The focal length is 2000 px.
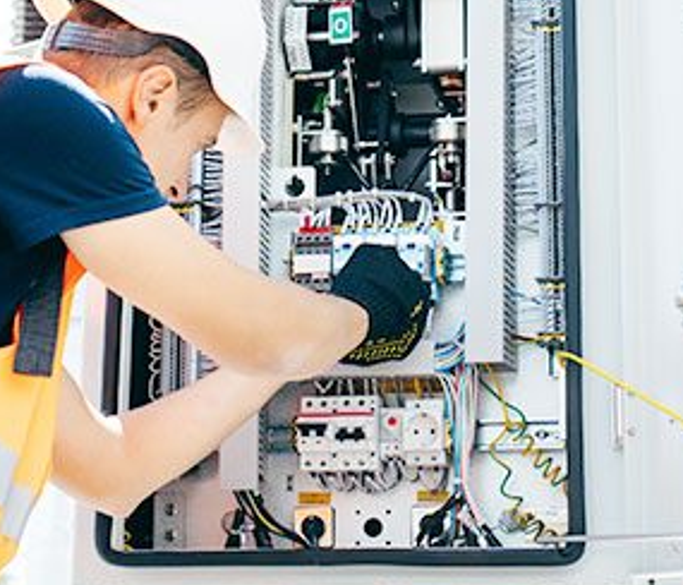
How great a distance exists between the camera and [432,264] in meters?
3.26

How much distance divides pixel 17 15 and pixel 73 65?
445 cm

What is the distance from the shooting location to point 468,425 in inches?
126

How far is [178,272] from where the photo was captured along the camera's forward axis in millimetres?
2249

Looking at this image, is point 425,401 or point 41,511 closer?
point 425,401

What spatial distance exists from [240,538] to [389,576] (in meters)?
0.37

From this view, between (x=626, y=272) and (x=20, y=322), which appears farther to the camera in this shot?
(x=626, y=272)

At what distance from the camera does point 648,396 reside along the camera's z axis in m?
3.00

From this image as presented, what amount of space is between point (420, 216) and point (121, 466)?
79 centimetres

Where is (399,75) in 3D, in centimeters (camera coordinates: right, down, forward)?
(10, -38, 348)

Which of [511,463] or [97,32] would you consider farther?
[511,463]

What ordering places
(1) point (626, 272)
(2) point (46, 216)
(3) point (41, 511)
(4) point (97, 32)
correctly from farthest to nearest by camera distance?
(3) point (41, 511) → (1) point (626, 272) → (4) point (97, 32) → (2) point (46, 216)

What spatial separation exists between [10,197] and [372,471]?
4.05 feet

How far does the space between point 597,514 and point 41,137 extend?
48.0 inches

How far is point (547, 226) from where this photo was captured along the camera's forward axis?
3249 millimetres

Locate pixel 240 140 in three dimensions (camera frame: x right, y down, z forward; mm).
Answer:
(-140, -212, 2774)

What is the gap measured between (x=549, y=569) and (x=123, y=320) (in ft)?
2.63

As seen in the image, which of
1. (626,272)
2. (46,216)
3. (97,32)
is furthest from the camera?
(626,272)

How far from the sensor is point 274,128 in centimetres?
345

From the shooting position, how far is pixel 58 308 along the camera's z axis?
7.27ft

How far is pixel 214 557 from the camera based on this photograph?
309 cm

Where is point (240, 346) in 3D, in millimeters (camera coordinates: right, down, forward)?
(-124, 66, 2460)

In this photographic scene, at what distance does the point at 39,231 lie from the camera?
2.11 m
